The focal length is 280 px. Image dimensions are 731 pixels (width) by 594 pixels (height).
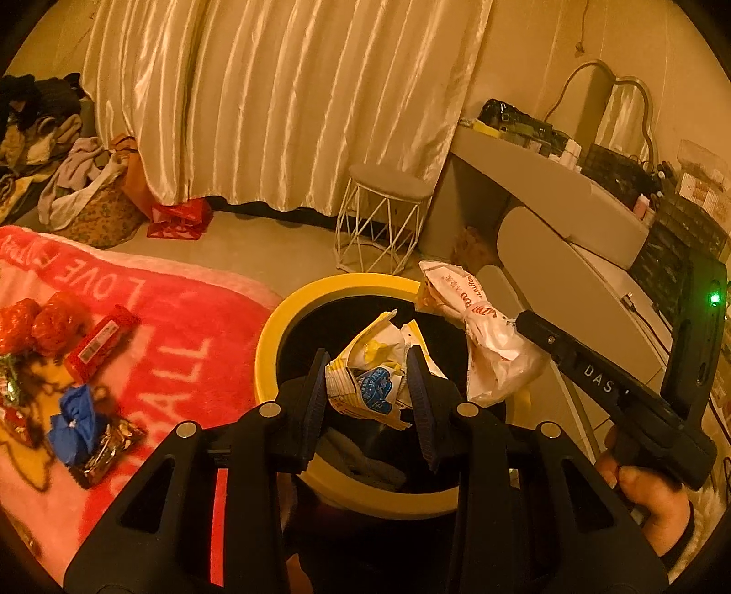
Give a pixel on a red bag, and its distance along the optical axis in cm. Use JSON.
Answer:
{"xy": [178, 219], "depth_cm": 114.7}

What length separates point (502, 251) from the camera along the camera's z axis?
0.712 meters

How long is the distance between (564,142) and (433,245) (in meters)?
0.898

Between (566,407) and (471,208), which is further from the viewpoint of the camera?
(471,208)

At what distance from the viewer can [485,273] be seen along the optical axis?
0.781 meters

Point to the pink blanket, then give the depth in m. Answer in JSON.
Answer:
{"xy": [183, 338], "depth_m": 0.227}

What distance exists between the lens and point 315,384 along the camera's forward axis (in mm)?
94

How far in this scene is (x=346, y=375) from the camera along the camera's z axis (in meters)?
0.113

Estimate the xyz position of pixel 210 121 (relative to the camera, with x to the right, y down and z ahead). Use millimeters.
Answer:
(-725, -791, 989)

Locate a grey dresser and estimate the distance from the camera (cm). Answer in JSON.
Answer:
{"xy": [548, 191], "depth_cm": 52.3}

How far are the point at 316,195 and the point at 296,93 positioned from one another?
0.511 metres

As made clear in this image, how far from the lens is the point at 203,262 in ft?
3.511

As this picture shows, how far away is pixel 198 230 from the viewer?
1.195 meters

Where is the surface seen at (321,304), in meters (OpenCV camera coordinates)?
(-0.048, 0.015, 0.301)

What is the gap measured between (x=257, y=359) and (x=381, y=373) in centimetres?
13.0

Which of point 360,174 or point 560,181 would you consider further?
point 360,174

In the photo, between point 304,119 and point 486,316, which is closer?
point 486,316

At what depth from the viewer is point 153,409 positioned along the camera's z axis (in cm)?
16.3

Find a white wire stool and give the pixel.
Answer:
[384, 219]

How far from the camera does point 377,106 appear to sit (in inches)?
42.04

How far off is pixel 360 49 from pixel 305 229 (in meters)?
0.949

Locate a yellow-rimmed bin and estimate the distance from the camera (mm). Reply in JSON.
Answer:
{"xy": [270, 338], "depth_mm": 229}
